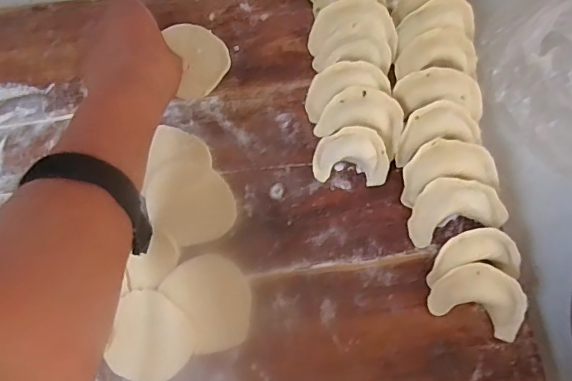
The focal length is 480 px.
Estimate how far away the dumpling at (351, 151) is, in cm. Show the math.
Edge pixels: (312, 161), (390, 161)
Real size ≈ 6.7 cm
Size in pixels = 390 - 312 = 78 px
Depth = focal length · real size / size in pixels = 480 · 6.7 / 78 = 41.2 cm
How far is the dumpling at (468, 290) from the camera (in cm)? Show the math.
Edge pixels: (432, 284), (524, 319)
Real size ≈ 7.9 cm
Size in pixels = √((524 - 432)² + (319 - 284)²) = 98 px
Depth = focal length · real size / size in pixels = 480 · 7.9 / 98 = 38.7 cm
